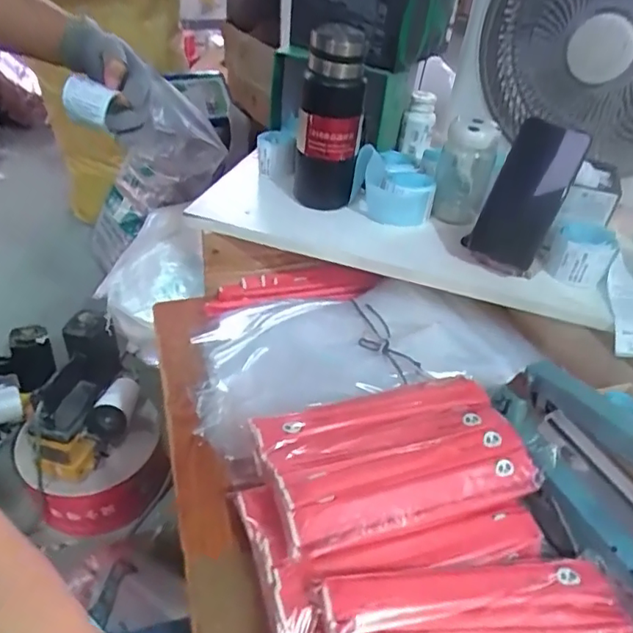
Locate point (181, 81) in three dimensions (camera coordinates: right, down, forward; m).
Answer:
(-0.353, -0.613, 1.430)

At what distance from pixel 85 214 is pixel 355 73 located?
1.316 metres

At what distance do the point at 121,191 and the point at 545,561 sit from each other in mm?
1381

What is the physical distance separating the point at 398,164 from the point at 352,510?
0.478 m

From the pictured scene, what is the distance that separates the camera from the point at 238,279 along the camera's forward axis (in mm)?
769

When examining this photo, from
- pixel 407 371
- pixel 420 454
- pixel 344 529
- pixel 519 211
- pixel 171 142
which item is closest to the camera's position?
pixel 344 529

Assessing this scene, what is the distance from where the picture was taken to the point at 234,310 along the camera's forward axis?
70.5 centimetres

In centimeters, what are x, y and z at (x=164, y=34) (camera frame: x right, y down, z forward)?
(-38.8, -72.1, 140.4)

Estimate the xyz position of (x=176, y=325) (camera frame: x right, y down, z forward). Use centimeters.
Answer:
(-17.6, 1.2, 69.0)

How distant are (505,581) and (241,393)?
31.4 cm

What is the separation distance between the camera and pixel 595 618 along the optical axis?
427 mm

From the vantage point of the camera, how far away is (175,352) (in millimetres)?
669

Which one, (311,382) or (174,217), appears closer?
(311,382)

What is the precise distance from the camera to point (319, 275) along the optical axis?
30.99 inches

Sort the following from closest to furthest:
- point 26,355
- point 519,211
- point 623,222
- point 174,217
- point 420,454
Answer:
1. point 420,454
2. point 623,222
3. point 519,211
4. point 26,355
5. point 174,217

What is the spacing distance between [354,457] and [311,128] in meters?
0.392

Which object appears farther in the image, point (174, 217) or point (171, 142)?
point (171, 142)

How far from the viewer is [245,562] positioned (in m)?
0.488

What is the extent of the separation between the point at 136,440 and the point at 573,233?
2.748 feet

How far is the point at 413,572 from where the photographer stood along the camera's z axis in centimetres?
43.7

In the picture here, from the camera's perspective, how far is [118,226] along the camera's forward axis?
151.1 cm

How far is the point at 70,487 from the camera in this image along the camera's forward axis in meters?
0.960

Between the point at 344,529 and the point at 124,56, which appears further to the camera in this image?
the point at 124,56
